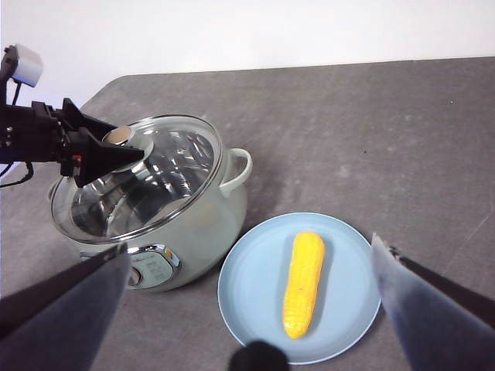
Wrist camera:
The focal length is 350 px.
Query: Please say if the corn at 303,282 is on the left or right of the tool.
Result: right
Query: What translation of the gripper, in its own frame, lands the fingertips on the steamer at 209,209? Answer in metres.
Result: left by 0.052 m, down by 0.109 m, forward by 0.266 m
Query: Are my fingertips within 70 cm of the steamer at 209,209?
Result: yes
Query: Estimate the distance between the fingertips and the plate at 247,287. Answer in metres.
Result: 0.334 m
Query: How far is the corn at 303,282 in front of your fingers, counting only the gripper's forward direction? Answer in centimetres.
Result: 21.8 cm
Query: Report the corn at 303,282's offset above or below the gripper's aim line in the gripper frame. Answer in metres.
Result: down by 0.178 m
